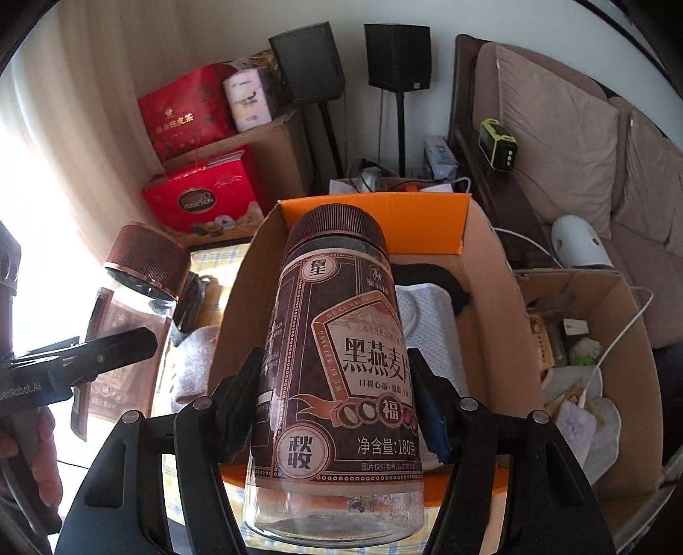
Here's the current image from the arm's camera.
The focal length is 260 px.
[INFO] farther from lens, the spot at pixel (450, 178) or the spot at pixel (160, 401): spot at pixel (450, 178)
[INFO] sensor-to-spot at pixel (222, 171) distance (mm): 523
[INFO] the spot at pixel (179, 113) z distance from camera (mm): 458
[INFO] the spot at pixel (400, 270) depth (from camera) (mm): 316
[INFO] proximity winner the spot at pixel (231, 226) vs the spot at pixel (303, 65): spot at pixel (303, 65)
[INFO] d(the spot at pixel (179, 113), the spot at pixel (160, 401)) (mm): 621
